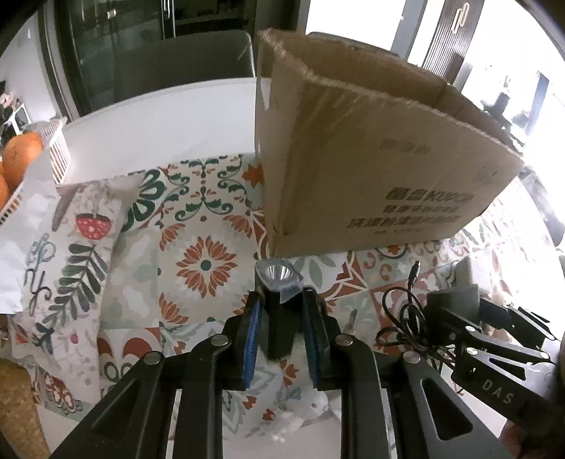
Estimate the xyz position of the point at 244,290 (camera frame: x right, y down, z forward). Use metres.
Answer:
(-0.031, 0.050, 0.177)

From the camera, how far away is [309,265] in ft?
0.640

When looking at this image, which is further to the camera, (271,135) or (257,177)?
(257,177)

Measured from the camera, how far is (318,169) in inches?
4.28

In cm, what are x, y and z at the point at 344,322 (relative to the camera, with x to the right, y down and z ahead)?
(5.2, 7.7, 17.0)

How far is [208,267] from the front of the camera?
18.4 cm

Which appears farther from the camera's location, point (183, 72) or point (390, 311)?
point (183, 72)

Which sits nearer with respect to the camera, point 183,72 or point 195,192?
point 195,192

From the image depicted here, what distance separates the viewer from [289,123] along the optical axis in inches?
3.63

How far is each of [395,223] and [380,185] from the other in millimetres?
59

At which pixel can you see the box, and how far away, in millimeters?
[356,165], 109 millimeters

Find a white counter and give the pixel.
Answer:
[167, 122]

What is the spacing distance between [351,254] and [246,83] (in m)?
0.416

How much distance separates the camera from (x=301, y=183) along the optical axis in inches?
4.56

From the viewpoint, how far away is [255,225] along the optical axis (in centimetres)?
21.2

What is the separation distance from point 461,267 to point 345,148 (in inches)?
8.50

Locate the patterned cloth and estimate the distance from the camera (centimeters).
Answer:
[207,227], 20.5 centimeters

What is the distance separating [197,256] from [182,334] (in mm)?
69

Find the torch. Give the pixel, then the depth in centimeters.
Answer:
(278, 286), 10.5 centimeters

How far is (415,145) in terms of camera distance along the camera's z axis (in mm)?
95

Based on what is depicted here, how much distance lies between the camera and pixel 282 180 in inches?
4.66
